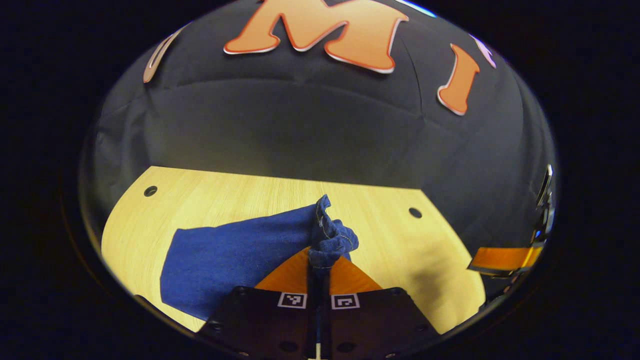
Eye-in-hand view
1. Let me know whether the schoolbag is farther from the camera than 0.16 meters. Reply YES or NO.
Not in frame
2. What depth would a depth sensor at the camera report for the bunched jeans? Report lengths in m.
Approx. 0.205 meters
